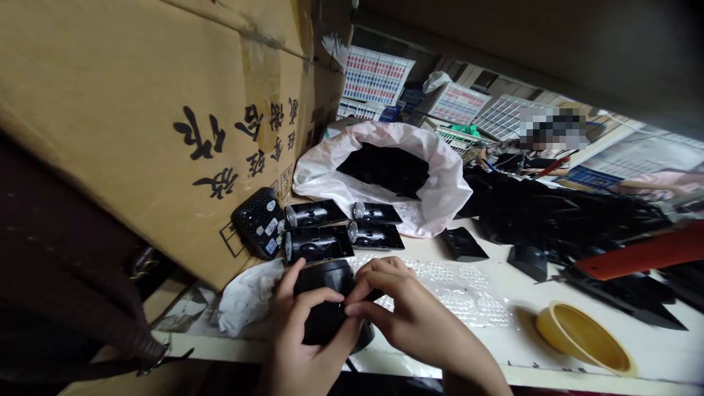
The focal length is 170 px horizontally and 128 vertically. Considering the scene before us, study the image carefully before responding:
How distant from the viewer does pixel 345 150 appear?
355 mm

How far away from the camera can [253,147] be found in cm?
17.8

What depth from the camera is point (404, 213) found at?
0.478 metres

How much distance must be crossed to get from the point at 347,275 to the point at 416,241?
25.0cm

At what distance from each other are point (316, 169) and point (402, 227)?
28.3cm

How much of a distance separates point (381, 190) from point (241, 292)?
46.0cm

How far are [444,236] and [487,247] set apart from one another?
0.160 metres

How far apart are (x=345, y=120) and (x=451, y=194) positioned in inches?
13.86

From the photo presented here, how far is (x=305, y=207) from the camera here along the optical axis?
372 mm

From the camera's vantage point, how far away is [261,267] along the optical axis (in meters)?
0.257

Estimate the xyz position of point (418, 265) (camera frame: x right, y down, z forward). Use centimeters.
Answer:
(14.1, 19.1, 35.9)

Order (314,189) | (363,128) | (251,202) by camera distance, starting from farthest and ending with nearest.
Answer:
(314,189) > (363,128) > (251,202)

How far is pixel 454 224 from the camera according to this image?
0.547m

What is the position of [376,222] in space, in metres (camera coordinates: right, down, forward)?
(0.058, 0.078, 0.386)

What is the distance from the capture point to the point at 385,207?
462 millimetres

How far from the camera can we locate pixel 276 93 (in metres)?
0.183

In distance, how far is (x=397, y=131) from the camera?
32.9 cm

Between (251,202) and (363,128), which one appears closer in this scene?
(251,202)

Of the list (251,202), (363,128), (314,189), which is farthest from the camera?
(314,189)

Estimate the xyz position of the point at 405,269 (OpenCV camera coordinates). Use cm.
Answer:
(6.6, 11.7, 20.8)

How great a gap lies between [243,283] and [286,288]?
83 mm
